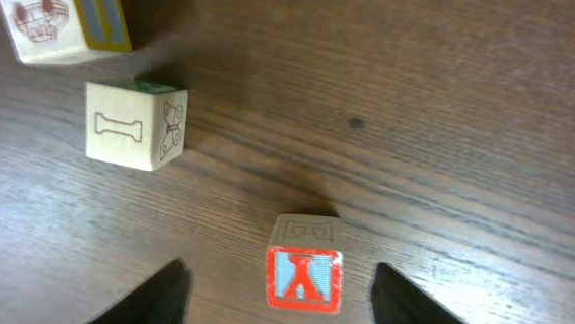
From the viewpoint of this photo, the spot at [345, 212] is 15.5 centimetres away.
Weighing the spot at [68, 213] against the spot at [59, 5] for camera distance, the nearer is the spot at [59, 5].
The spot at [68, 174] sits 16.8 centimetres from the camera.
The z-distance from the camera to the spot at [146, 52] is 14.6 centimetres.
The spot at [38, 93] appears at a camera distance of 15.8 centimetres.
The z-distance from the camera to the spot at [253, 131] is 15.0 centimetres.
